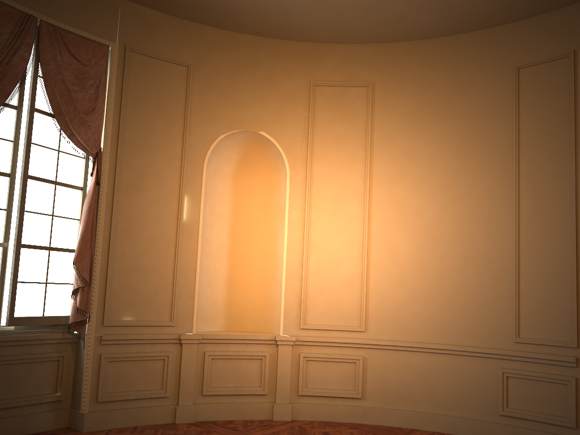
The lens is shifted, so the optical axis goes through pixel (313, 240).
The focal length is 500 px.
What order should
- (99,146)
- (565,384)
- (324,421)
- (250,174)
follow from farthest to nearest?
1. (250,174)
2. (324,421)
3. (99,146)
4. (565,384)

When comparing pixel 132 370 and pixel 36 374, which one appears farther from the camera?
pixel 132 370

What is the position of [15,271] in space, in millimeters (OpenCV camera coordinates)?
(-2595, 264, 4371)

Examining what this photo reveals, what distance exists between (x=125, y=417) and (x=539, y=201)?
179 inches

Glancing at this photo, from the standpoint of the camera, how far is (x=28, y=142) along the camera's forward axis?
4.49 m

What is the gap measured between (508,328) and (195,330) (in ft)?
10.5

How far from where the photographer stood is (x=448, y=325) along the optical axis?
524cm

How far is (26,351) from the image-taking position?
179 inches

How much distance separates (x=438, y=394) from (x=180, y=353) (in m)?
2.70

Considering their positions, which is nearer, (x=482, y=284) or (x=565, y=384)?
(x=565, y=384)

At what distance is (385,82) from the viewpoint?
18.8 ft

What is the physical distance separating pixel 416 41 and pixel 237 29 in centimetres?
202

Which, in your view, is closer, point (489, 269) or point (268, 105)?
point (489, 269)

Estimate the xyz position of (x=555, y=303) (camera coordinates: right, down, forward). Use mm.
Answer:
(2275, 594, 4720)

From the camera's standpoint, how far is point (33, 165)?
4549 mm

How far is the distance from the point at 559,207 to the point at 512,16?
2.03 m

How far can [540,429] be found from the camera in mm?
4692

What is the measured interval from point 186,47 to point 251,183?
164cm

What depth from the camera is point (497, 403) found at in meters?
4.94

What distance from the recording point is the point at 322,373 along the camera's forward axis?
215 inches

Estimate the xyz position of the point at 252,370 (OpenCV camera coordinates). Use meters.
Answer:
(-0.65, 1.39, 5.40)

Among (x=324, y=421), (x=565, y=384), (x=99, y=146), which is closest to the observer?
(x=565, y=384)

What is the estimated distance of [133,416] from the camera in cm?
490
